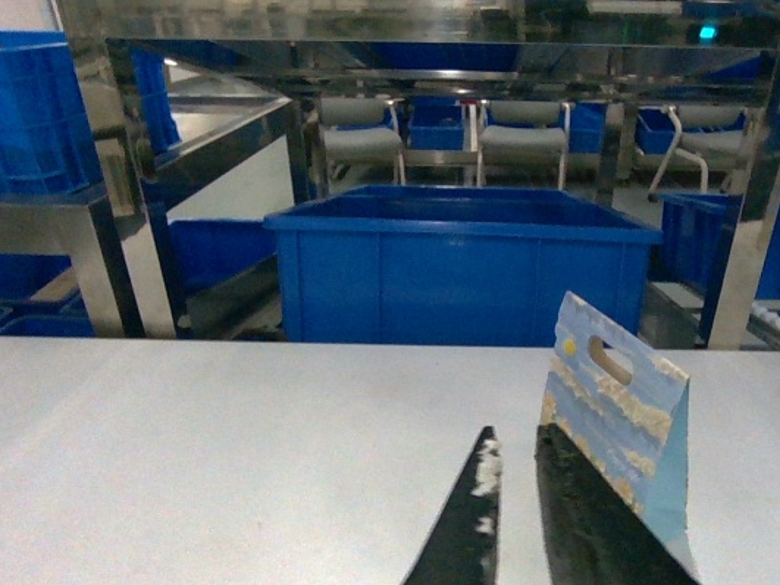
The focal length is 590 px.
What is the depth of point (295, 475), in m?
0.487
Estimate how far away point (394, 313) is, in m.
0.734
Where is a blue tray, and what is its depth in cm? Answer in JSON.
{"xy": [373, 256], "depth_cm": 71.1}
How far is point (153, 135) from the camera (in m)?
0.863
